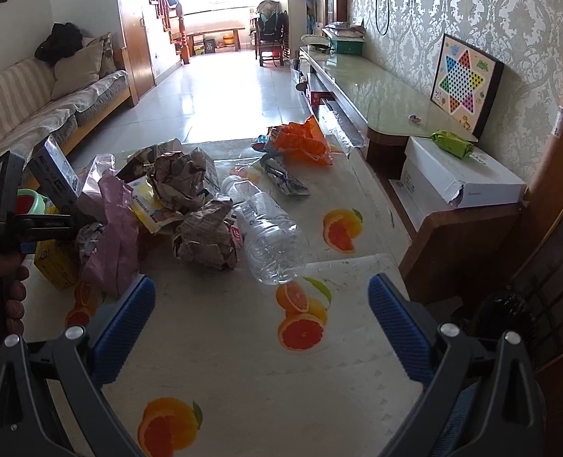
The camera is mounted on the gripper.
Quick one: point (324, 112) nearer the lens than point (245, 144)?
No.
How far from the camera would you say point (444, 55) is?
64.9 cm.
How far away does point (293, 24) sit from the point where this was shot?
234.4 cm.
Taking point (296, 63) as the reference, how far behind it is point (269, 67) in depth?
66.7 cm.
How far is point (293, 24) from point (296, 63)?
95.1 cm.
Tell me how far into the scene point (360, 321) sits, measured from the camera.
23.2 cm.
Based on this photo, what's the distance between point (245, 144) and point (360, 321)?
37.0 cm.
